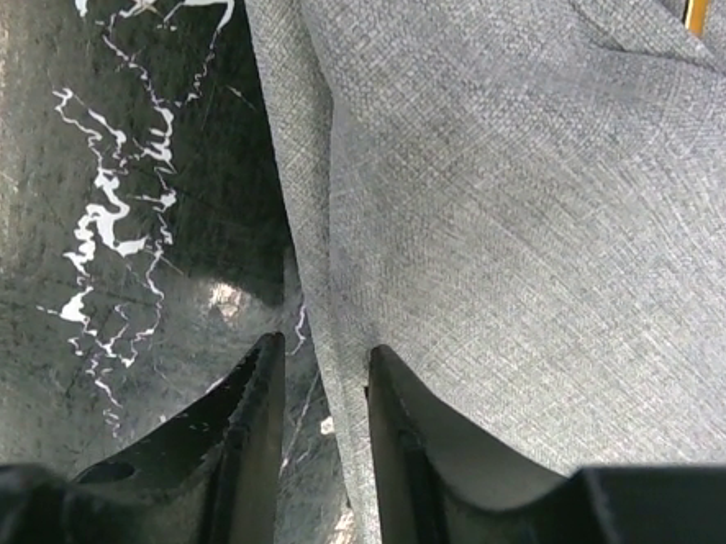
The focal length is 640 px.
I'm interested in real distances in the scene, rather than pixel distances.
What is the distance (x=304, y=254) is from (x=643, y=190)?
73 mm

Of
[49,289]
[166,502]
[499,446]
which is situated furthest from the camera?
[49,289]

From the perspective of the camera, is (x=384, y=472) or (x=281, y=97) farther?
(x=281, y=97)

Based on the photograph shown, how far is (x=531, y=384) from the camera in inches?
6.36

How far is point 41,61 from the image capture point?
0.123 meters

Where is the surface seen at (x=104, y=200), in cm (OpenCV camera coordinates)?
(-5.8, -1.6, 13.9)

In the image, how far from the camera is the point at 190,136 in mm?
136

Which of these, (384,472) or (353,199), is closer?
(384,472)

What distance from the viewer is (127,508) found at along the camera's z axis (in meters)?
0.041

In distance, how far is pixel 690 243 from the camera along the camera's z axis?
5.62 inches

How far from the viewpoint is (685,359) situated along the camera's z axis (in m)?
0.164

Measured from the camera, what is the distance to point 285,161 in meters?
0.136

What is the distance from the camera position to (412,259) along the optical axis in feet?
0.457

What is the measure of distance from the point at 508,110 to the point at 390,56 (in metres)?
0.024

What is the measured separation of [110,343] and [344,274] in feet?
0.208

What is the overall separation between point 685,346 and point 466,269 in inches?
2.50

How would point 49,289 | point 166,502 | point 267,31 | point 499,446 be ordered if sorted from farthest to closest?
point 49,289 > point 267,31 > point 499,446 > point 166,502

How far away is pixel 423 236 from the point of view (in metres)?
0.136

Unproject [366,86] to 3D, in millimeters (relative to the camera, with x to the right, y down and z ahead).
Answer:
(0, -33, 115)

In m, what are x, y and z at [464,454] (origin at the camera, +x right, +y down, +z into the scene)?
(0.013, 0.024, 0.084)

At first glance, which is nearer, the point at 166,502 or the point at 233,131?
the point at 166,502

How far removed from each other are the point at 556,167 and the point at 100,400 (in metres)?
0.127

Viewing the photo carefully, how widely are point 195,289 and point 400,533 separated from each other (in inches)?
3.54
